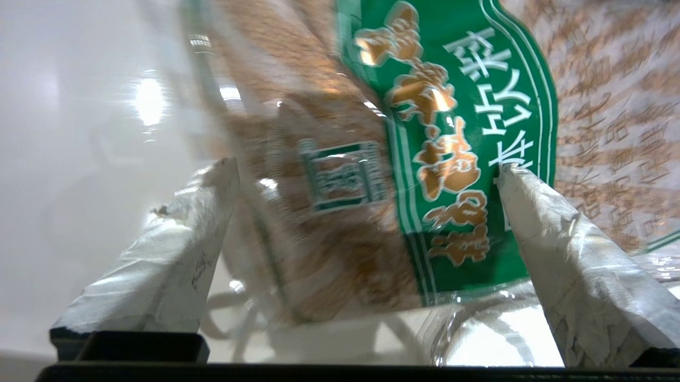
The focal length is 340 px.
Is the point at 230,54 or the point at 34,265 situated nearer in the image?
the point at 230,54

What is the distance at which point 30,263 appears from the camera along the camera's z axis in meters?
0.21

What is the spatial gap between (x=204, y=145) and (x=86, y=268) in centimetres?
11.3

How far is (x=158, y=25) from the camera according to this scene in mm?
171

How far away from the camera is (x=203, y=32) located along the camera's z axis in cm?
15.9

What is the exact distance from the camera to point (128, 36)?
0.17m

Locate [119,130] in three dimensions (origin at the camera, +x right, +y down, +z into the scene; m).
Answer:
(-0.120, -0.034, 0.185)

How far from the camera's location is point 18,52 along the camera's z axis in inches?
7.05

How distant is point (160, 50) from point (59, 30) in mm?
54

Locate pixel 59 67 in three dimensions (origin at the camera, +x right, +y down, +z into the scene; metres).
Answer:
(-0.148, -0.067, 0.179)

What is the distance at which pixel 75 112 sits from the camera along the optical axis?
0.606 feet

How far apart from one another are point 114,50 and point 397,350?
22.2 centimetres

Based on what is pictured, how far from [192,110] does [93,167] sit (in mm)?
69

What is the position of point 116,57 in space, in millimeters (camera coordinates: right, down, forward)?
(-116, -70, 176)

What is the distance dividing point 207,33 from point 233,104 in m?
0.04

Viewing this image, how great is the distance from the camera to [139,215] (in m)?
0.20

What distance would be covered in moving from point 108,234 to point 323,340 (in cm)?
14.1

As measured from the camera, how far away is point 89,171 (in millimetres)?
192

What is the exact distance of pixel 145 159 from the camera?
0.616 ft
